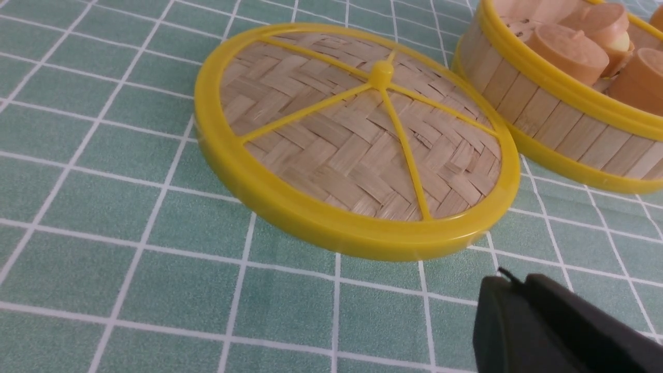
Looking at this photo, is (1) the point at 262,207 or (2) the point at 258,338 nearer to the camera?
(2) the point at 258,338

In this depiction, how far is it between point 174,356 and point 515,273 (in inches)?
7.43

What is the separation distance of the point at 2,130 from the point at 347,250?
18.6 cm

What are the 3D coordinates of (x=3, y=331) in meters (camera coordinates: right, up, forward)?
(-0.124, -0.052, 0.176)

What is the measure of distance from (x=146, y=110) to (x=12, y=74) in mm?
75

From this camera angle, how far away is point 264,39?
32.8 cm

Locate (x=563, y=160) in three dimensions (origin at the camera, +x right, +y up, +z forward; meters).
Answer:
(0.169, 0.023, 0.345)

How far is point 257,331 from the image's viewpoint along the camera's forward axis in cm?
20.4

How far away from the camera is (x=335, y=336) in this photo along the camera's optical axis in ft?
0.696

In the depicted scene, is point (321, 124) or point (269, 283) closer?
point (269, 283)

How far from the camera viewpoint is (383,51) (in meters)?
0.355

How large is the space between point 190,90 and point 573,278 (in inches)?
10.36

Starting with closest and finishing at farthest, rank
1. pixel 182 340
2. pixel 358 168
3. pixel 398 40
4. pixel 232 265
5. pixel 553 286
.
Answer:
1. pixel 553 286
2. pixel 182 340
3. pixel 232 265
4. pixel 358 168
5. pixel 398 40

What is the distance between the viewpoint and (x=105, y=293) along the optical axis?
0.644 feet

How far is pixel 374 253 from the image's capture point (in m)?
0.243

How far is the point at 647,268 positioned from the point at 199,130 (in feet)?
0.970

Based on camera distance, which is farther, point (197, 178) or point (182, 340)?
point (197, 178)

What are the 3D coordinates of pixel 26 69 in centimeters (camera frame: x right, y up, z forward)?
(-17.8, 7.1, 27.2)

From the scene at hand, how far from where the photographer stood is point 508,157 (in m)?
0.316

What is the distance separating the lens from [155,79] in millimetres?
297

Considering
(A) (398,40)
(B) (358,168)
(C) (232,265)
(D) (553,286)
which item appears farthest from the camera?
(A) (398,40)

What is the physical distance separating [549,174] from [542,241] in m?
0.074

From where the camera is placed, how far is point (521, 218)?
0.305m
